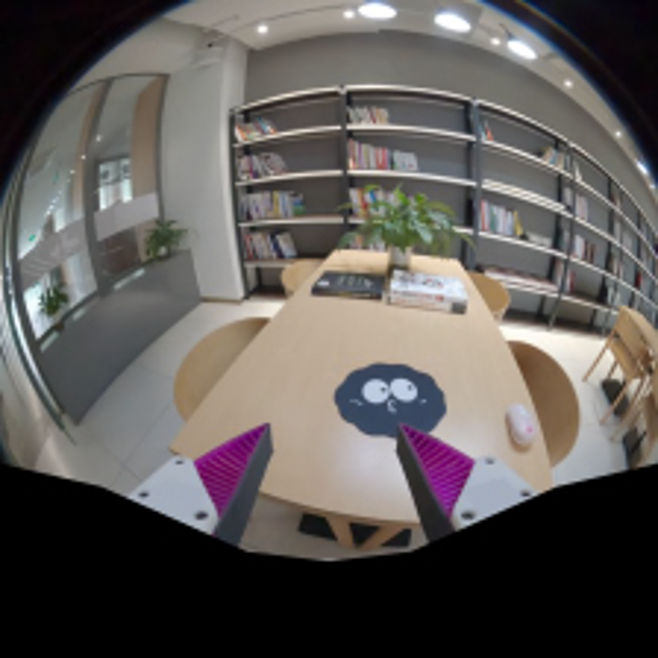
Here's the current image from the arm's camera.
* **depth at the spot at x=533, y=336:** 1.94 m.
* **closer: the spot at x=289, y=148 or the spot at x=227, y=298:** The spot at x=289, y=148.
* **farther from lens, the spot at x=207, y=154 or the spot at x=456, y=265:** The spot at x=207, y=154.
* **depth to the spot at x=483, y=257:** 2.17 m.
* **the spot at x=289, y=333 distance from viewpoint:** 0.70 m.
* **Euclidean distance the spot at x=483, y=257 to the spot at x=533, y=336:** 0.96 m.
* **point-to-point distance the spot at x=289, y=333–the spot at x=456, y=265:** 0.98 m.
* **the spot at x=289, y=148 ↔ the spot at x=207, y=154 distance:** 0.84 m.
